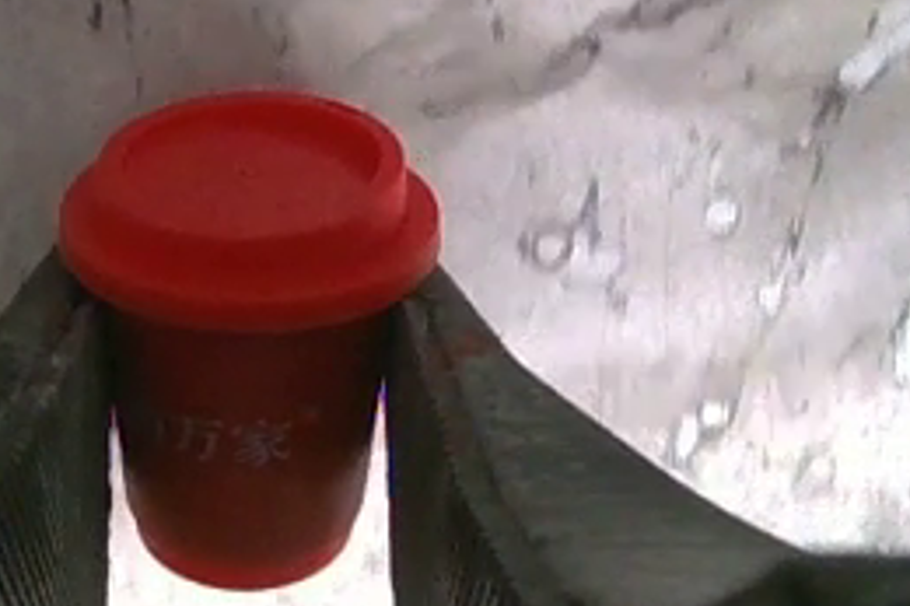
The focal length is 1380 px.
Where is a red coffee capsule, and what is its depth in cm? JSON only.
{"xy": [250, 229], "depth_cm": 12.3}
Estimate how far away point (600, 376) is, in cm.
16.2
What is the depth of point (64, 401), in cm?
10.5
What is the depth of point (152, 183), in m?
0.130
